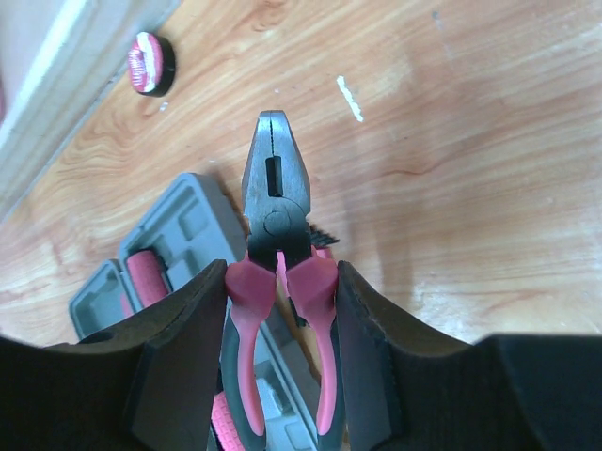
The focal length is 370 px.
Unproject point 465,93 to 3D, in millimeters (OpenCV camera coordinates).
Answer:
(70, -55, 153)

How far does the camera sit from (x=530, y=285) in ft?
0.48

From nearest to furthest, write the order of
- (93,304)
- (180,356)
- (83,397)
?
(83,397) < (180,356) < (93,304)

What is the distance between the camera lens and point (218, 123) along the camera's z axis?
0.24m

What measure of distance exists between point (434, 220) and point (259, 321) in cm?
9.1

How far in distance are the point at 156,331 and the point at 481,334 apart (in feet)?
0.47

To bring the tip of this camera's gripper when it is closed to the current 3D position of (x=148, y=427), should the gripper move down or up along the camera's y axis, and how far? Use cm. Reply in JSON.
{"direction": "down", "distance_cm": 1.9}

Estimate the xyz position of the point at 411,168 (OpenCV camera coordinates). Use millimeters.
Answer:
(53, -25, 171)

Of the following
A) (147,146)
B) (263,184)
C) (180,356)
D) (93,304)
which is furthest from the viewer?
(93,304)

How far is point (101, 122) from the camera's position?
328mm

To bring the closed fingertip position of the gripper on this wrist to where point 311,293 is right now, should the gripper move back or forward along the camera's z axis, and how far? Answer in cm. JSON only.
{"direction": "back", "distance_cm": 1.8}

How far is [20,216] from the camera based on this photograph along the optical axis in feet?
1.56

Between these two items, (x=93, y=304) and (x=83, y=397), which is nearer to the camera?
(x=83, y=397)

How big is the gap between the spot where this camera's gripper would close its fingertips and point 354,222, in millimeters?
59

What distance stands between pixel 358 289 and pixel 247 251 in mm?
45

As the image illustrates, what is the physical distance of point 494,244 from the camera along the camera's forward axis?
0.506 feet

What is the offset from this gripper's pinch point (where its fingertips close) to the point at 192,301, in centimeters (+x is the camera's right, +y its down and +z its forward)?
(-2.2, 0.2, -4.9)

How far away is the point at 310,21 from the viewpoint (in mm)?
192

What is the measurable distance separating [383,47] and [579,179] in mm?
100

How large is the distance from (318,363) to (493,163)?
0.472 ft

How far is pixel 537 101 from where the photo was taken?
0.457 ft

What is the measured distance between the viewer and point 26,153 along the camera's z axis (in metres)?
0.36

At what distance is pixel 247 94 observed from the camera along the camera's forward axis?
0.22 meters

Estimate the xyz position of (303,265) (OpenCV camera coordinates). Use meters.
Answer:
(0.002, 0.016, 0.134)

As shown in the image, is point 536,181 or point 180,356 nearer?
point 180,356

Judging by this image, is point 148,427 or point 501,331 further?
point 501,331

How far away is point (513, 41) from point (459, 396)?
149 millimetres
